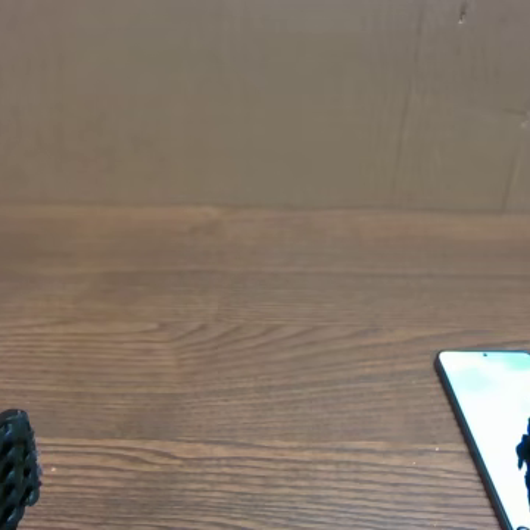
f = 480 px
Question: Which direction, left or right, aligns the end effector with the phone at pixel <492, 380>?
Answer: For the phone at pixel <492, 380>, it's right.

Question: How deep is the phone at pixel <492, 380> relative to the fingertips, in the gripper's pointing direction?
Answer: 198 millimetres in the pointing direction.

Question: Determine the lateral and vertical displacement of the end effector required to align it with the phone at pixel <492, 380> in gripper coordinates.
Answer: It's 160 millimetres to the right and 150 millimetres down in the gripper's frame.

